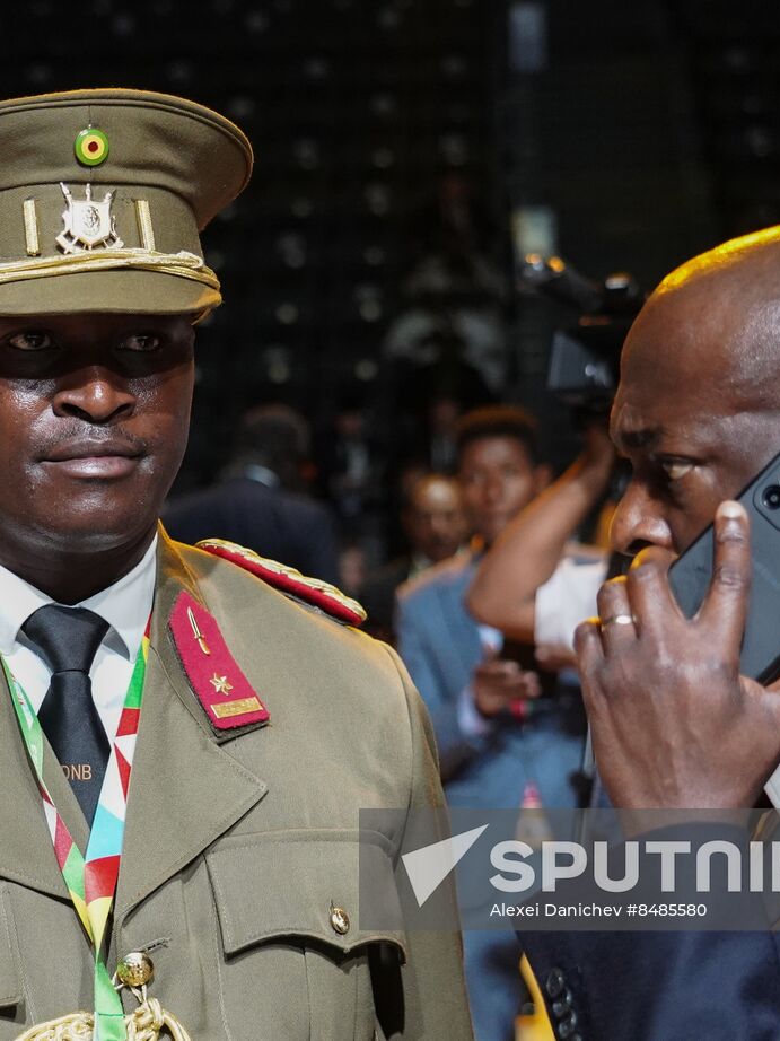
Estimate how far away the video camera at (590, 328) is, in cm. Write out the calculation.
Opposite edges: (575, 268), (576, 411)
True span ≈ 17.5 cm
Span in pixels = √((576 − 575)² + (411 − 268)²) = 143 px
Focal length ≈ 1650 px
Distance from the camera = focal length × true span ÷ span in pixels = 1650 × 17.5 ÷ 143 = 201.9 cm
